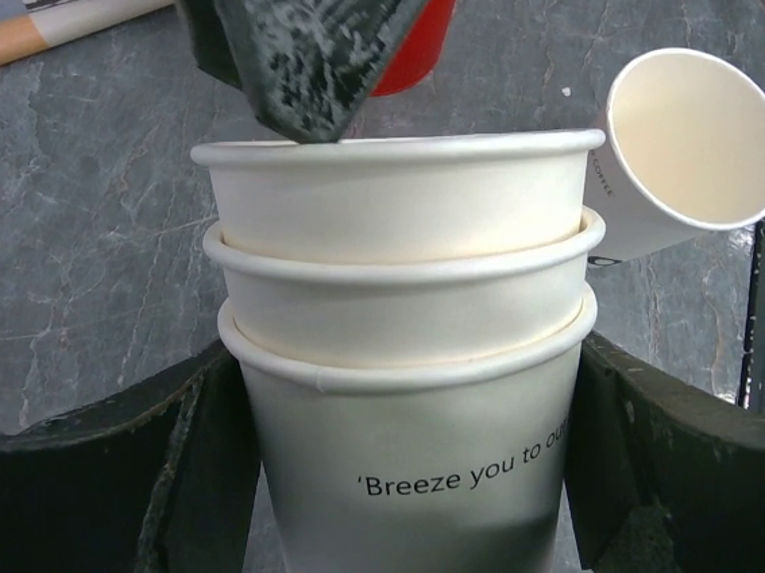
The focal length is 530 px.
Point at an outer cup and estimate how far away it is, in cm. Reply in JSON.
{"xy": [375, 456], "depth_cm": 8.6}
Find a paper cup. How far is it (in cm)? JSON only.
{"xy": [692, 162], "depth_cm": 26.7}
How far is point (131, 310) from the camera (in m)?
0.273
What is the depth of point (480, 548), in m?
0.094
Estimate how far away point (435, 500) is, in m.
0.089
